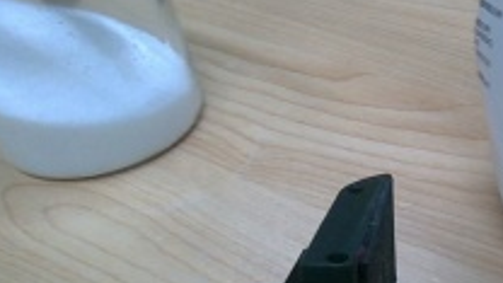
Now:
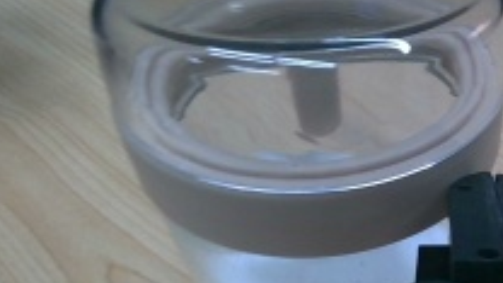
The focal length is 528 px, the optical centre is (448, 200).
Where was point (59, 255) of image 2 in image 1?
out of view
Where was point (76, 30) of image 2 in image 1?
out of view
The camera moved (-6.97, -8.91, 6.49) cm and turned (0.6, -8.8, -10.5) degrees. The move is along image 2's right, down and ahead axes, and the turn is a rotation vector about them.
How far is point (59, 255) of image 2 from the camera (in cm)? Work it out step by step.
In image 1: out of view, so can't triangulate
Estimated depth ≈ 18.2 cm
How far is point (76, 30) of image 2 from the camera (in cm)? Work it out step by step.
In image 1: out of view, so can't triangulate
Estimated depth ≈ 28.5 cm
